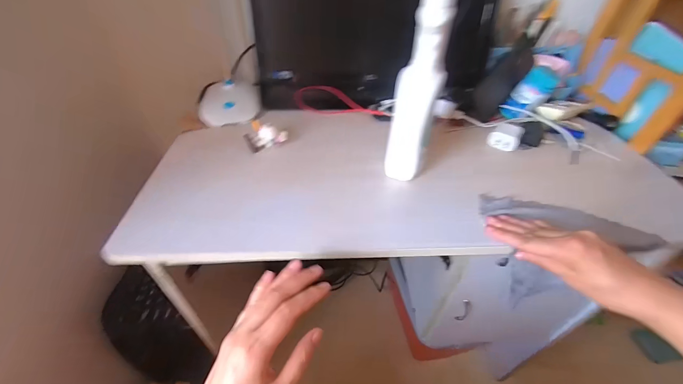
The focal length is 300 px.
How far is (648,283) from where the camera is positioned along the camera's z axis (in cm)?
28.0

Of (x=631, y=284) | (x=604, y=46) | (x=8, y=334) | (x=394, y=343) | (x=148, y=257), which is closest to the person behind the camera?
(x=631, y=284)

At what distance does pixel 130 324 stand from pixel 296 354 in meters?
0.442

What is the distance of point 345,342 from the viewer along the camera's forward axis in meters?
1.123

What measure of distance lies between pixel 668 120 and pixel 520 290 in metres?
0.368

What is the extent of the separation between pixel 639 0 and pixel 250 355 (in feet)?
2.579

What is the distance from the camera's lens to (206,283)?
1.644 ft

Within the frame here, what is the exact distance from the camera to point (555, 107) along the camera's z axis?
535 millimetres

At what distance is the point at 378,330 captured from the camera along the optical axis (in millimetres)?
1095

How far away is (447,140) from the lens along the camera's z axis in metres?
0.569

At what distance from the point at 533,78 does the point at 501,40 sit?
0.356 feet

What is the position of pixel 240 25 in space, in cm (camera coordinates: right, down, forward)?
(-21.8, -35.8, 63.6)

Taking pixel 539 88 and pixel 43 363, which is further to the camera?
pixel 43 363

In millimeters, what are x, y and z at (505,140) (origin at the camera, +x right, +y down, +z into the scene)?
(278, -87, 500)

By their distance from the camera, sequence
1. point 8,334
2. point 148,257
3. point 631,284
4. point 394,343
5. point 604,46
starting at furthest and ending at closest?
point 394,343
point 604,46
point 8,334
point 148,257
point 631,284

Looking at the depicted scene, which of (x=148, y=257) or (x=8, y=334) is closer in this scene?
(x=148, y=257)

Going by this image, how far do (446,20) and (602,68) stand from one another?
46.1 centimetres

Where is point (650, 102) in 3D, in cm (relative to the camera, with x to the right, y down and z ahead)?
(55.0, -15.9, 52.4)

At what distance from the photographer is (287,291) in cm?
28.3

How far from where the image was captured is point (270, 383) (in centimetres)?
24.9

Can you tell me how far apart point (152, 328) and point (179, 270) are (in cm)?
18.4

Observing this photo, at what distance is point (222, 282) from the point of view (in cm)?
51.5

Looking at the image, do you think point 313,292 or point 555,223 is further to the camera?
point 555,223
